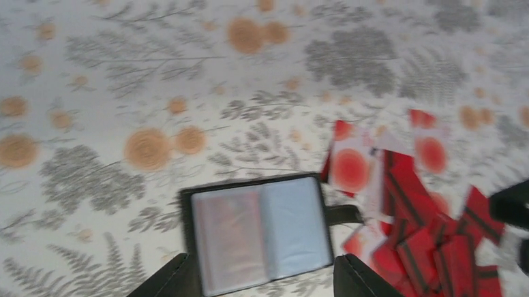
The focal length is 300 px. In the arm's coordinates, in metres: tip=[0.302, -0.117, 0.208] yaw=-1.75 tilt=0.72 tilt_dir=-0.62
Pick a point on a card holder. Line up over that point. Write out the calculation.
Card holder: pixel (258, 221)
Where the gripper would land: (195, 240)
Error right in the image ≈ 0.060 m
Error up in the image ≈ 0.017 m
Image right, in the arm's axes = (cos(yaw), sin(yaw)) = (cos(-1.75), sin(-1.75)) = (-0.178, -0.984)
Image up, in the arm's axes = (-sin(yaw), cos(yaw)) = (0.984, -0.178)
Move = error right · image right + error up · image up = 0.060 · (-0.178, -0.984) + 0.017 · (0.984, -0.178) = (0.006, -0.062) m
Target = tip + move = (0.302, -0.117) + (0.006, -0.062) = (0.308, -0.179) m
Length of the move = √(0.006² + (-0.062)²) = 0.062 m
Lined up before the move (within 0.02 m)? 0.062 ≥ 0.02, so no
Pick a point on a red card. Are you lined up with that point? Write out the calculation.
Red card: pixel (416, 248)
Where the gripper would land: (195, 240)
Error right in the image ≈ 0.269 m
Error up in the image ≈ -0.018 m
Image right, in the arm's axes = (cos(yaw), sin(yaw)) = (cos(-1.75), sin(-1.75)) = (-0.178, -0.984)
Image up, in the arm's axes = (-sin(yaw), cos(yaw)) = (0.984, -0.178)
Move = error right · image right + error up · image up = 0.269 · (-0.178, -0.984) + (-0.018) · (0.984, -0.178) = (-0.066, -0.261) m
Target = tip + move = (0.302, -0.117) + (-0.066, -0.261) = (0.236, -0.378) m
Length of the move = √((-0.066)² + (-0.261)²) = 0.269 m
Lined up (within 0.02 m)? 0.269 ≥ 0.02, so no
